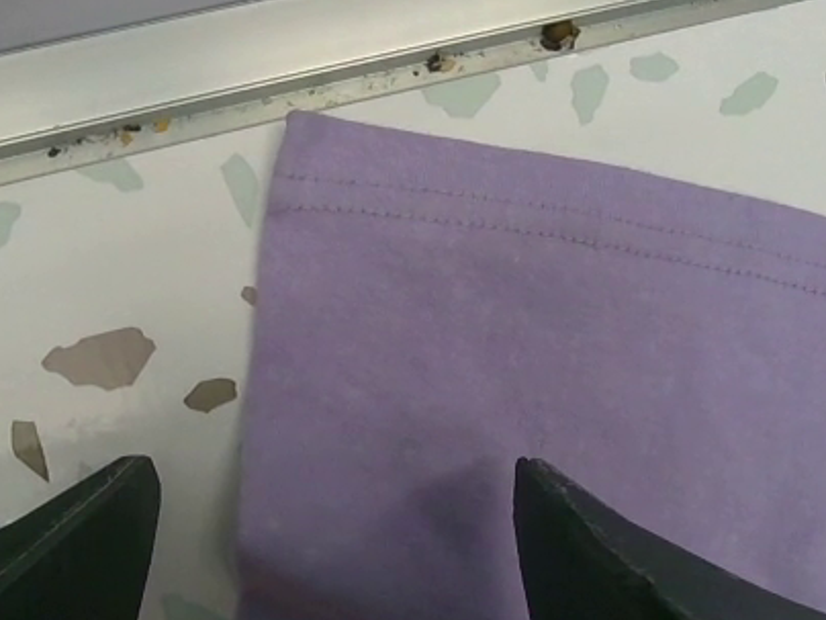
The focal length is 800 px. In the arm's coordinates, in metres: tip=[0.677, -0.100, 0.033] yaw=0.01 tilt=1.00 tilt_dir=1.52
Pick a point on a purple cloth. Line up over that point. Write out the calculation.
Purple cloth: pixel (779, 385)
Spot straight below the gripper: (329, 473)
Gap right in the picture ≈ 0.099 m
Gap up in the picture ≈ 0.020 m
Picture right, in the arm's axes = (cos(yaw), sin(yaw)) = (cos(0.01), sin(0.01)) = (1.000, 0.010)
Picture up, in the arm's axes = (-sin(yaw), cos(yaw)) = (-0.010, 1.000)
Move = gap right × picture right + gap up × picture up = 0.099 × (1.000, 0.010) + 0.020 × (-0.010, 1.000) = (0.099, 0.021) m
Goal = tip + move = (0.677, -0.100) + (0.099, 0.021) = (0.776, -0.079) m
Distance to move = √(0.099² + 0.021²) = 0.101 m
Lined up already (within 0.02 m)? 0.101 ≥ 0.02, so no
